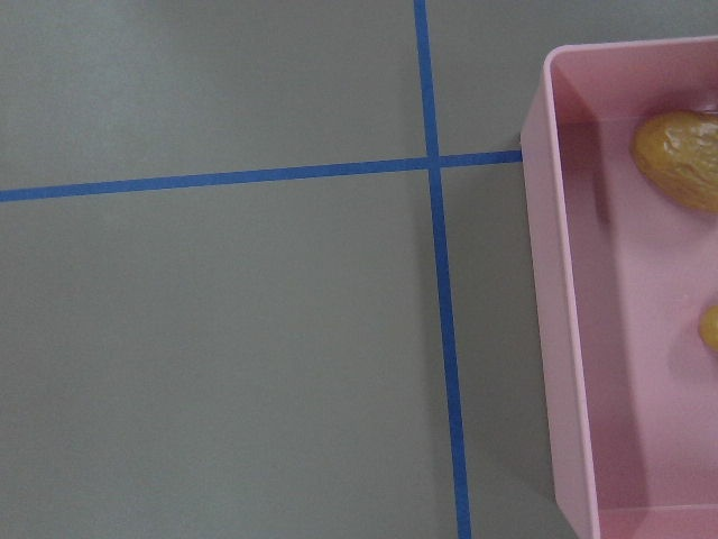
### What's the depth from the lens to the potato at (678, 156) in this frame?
36.4cm

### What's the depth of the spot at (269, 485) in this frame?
39.6cm

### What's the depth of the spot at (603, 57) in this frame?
32.6cm

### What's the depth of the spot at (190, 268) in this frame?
41.8cm

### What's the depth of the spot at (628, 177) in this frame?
40.4cm

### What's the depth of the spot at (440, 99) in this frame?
42.2cm

